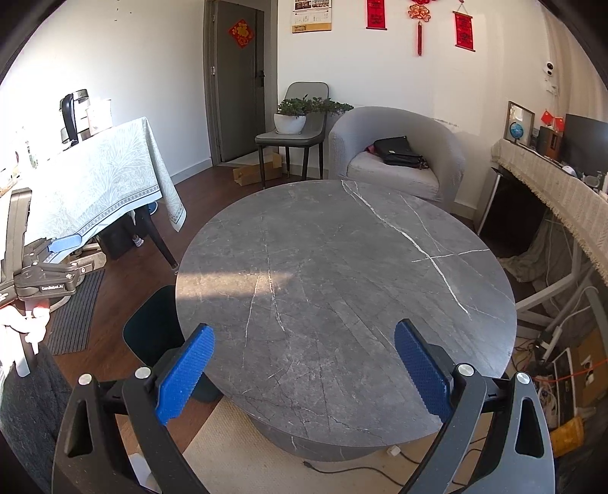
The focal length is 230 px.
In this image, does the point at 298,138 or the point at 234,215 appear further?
the point at 298,138

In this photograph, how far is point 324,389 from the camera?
0.166 metres

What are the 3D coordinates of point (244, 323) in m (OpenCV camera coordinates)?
(-0.057, 0.065, 0.215)

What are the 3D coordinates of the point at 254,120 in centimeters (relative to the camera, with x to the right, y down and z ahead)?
(-60.7, -168.9, 249.9)

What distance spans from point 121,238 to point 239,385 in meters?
1.387

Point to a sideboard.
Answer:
[562,189]

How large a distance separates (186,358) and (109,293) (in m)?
1.244

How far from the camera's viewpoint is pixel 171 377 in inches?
2.67

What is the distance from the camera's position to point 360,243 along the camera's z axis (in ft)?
1.045

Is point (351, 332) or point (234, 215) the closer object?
point (351, 332)

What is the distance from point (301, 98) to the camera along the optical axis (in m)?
1.431

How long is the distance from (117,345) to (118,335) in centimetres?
5.4

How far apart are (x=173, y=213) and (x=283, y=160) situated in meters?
1.362

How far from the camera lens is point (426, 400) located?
0.230ft

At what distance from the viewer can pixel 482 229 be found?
4.062ft

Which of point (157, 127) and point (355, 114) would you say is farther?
point (157, 127)

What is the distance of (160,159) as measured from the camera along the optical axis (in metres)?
0.613

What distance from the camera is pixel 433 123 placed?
3.691 ft
